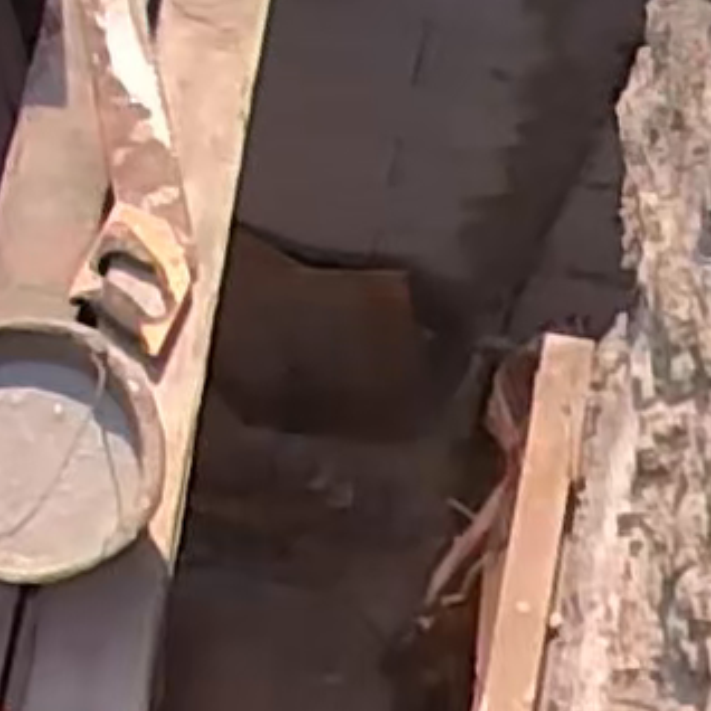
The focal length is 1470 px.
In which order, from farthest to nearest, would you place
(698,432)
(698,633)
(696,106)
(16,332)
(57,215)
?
(57,215) → (16,332) → (696,106) → (698,432) → (698,633)

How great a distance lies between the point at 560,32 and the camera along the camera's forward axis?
2.094 meters

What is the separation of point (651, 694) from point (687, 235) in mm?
334

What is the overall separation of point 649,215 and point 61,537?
0.608m

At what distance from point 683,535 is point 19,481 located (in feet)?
2.168

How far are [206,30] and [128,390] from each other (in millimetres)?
480

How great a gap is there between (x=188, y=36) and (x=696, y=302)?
760 mm

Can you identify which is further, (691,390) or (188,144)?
(188,144)

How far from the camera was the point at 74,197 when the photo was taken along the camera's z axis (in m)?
1.552

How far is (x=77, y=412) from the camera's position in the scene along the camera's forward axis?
1.364 meters

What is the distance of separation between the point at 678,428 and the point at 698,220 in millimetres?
161

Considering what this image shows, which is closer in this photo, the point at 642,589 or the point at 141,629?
the point at 642,589

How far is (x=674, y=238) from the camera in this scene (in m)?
1.134

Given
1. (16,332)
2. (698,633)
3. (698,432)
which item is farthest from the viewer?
(16,332)

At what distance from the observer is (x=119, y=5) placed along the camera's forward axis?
1612mm

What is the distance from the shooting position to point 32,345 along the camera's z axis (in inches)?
52.64

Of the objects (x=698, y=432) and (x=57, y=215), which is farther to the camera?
(x=57, y=215)

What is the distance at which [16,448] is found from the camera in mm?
1367

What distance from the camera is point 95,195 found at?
1.550 meters

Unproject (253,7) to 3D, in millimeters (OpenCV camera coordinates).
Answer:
(-114, -388, 1624)

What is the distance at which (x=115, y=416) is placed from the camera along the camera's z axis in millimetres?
1347

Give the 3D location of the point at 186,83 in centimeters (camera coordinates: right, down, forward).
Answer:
(-18.1, -29.2, 156.3)

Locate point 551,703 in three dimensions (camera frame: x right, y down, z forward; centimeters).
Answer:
(15.2, 27.2, 117.8)
